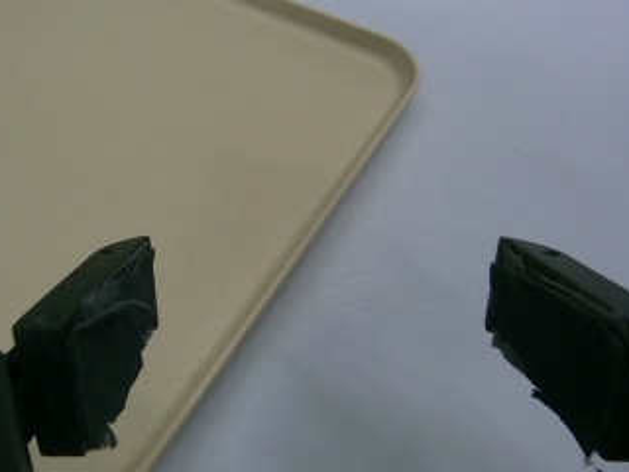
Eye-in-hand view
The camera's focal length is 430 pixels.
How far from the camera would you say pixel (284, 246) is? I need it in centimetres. About 18.3 centimetres from the camera.
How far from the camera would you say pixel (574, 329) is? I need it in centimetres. About 7.6 centimetres from the camera.
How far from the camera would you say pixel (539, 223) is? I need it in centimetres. About 20.8 centimetres from the camera.
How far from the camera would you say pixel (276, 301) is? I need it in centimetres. About 17.3 centimetres from the camera.
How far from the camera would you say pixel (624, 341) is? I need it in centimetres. About 6.8 centimetres from the camera.
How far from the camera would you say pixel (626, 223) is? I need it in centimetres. About 21.3 centimetres from the camera.
